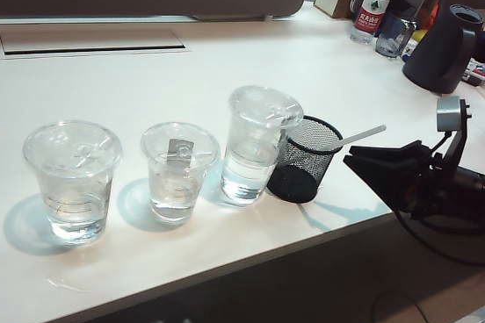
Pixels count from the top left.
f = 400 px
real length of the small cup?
roughly 12.0 centimeters
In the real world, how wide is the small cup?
roughly 7.8 centimeters
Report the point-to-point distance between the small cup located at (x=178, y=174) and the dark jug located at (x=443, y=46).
roughly 79.4 centimeters
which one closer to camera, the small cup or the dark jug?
the small cup
